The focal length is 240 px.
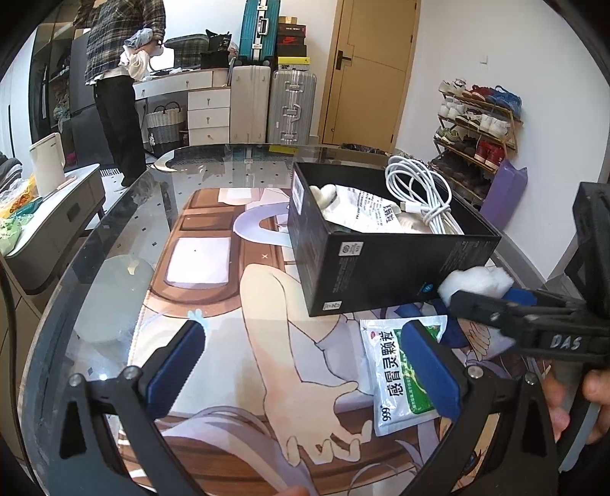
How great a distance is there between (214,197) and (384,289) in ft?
0.79

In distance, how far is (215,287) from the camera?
0.582ft

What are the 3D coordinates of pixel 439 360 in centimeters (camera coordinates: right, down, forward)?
(5.1, 4.0, 7.1)

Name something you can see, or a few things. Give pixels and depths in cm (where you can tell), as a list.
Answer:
- white printed bag [362, 213]: 18.3 cm
- printed mat [267, 305]: 17.1 cm
- shoe rack [476, 115]: 105.4 cm
- desk [114, 236]: 21.2 cm
- coiled white cable [419, 194]
- white-green medicine sachet [393, 377]: 11.9 cm

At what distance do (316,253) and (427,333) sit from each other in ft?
0.27

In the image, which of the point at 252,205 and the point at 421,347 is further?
the point at 252,205

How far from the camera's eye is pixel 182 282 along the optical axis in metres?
0.17

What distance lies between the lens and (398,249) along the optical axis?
0.444 feet

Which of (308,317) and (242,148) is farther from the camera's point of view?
(242,148)

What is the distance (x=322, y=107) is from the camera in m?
2.04

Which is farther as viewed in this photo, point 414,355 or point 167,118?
point 167,118

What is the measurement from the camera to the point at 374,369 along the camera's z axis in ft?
0.42

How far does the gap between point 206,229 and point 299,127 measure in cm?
176.2

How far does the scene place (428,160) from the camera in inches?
76.46

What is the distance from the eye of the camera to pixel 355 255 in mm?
133

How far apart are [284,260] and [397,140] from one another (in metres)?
2.76

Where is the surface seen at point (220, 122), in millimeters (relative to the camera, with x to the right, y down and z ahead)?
(-658, -1037, 1562)

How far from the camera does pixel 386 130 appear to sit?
229.6cm
